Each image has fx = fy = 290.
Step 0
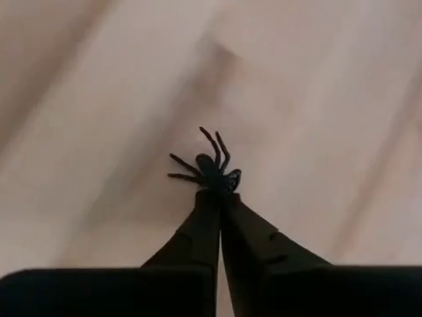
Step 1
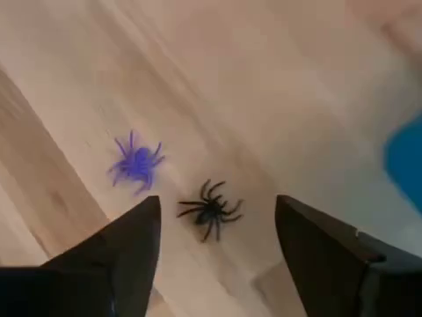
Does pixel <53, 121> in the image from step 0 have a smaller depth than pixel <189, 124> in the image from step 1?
Yes.
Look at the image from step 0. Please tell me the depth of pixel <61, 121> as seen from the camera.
Roughly 8.6 cm.
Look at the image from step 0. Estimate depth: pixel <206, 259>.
Roughly 6.1 cm.
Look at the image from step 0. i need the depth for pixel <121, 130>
Roughly 8.9 cm.
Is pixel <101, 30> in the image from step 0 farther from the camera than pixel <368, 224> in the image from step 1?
No.
